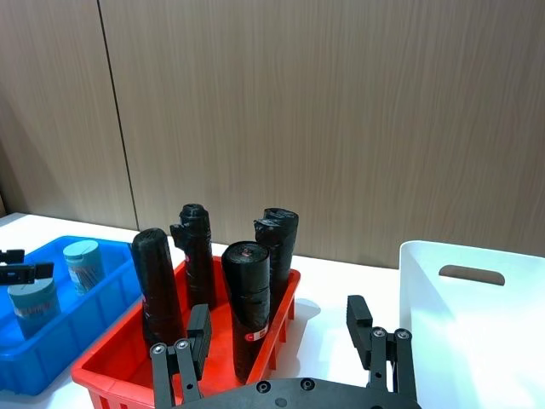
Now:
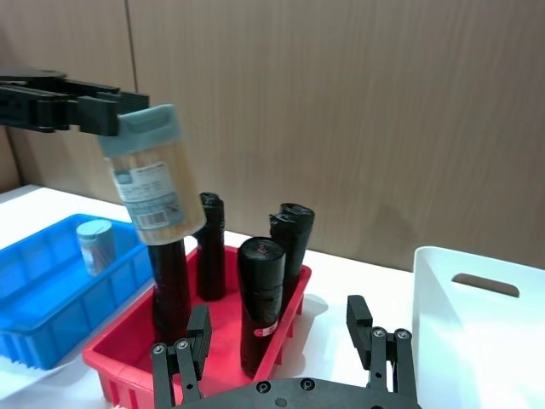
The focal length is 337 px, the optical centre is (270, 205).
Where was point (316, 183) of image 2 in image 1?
[300, 189]
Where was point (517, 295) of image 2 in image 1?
[502, 283]
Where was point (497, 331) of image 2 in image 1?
[487, 320]
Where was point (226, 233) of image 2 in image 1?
[215, 244]
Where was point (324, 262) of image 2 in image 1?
[312, 265]
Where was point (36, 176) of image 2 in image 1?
[21, 204]
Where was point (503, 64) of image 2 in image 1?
[467, 61]
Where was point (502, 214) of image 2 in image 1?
[482, 205]
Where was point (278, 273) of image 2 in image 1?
[263, 275]
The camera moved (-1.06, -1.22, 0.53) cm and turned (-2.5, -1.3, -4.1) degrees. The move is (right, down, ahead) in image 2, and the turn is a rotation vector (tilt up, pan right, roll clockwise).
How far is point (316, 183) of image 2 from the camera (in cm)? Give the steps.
Match in image 1: (300, 189)
Lens distortion: small
Corrected for the turn = (300, 189) rotated by (2.5, 1.3, 4.1) degrees = (309, 177)
Disparity in x = 309 - 316 = -7 px, too small to triangulate
Depth: about 59.8 cm
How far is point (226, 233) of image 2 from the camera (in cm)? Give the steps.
Match in image 1: (215, 244)
Lens distortion: small
Corrected for the turn = (215, 244) rotated by (2.5, 1.3, 4.1) degrees = (221, 225)
Disparity in y = 225 - 233 = -8 px, too small to triangulate
Depth: about 69.8 cm
